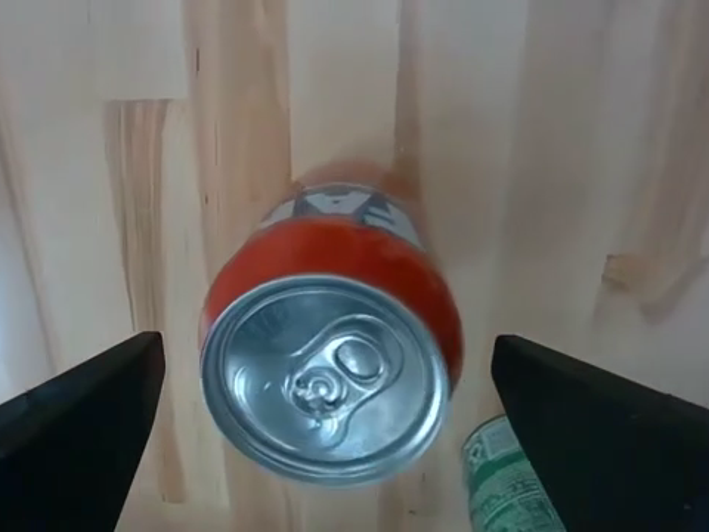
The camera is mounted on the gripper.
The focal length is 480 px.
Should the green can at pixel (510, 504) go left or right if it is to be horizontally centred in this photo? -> left
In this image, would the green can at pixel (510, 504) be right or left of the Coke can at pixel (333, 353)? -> right
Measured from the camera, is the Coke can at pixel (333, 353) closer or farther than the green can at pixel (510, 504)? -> closer
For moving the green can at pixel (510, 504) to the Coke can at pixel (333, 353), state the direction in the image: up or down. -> up
